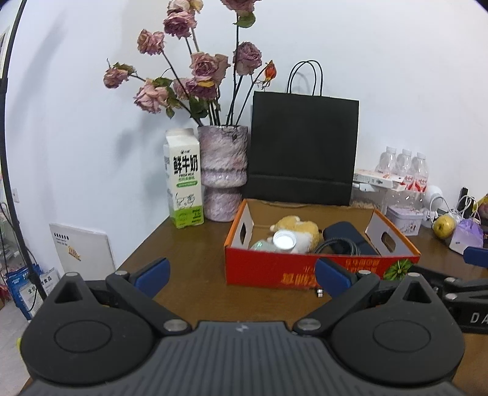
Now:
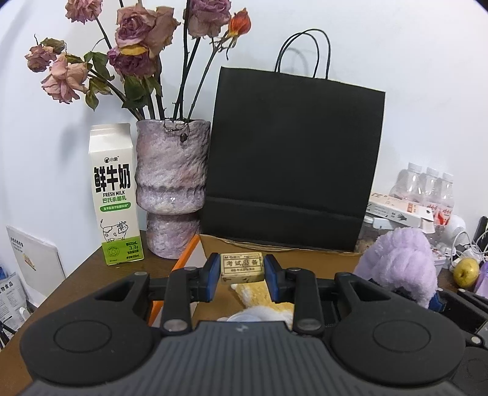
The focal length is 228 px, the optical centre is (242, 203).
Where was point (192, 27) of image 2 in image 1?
[239, 69]
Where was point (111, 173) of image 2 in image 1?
[185, 161]
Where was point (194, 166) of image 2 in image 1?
[240, 155]
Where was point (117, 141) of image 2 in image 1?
[187, 139]
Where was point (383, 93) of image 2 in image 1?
[358, 101]
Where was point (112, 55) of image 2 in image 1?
[190, 85]
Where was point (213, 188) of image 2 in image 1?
[254, 168]
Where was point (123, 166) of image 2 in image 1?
[193, 156]
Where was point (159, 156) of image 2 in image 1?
[219, 149]
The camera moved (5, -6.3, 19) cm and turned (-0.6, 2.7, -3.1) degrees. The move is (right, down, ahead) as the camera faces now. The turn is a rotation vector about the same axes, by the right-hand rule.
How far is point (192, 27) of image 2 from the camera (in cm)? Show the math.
Same point in image 1: (239, 69)
Lens distortion: too large to triangulate
Estimated depth: about 20.9 cm
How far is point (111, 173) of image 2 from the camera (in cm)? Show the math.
Same point in image 1: (185, 161)
Lens distortion: too large to triangulate
Estimated depth: about 30.0 cm
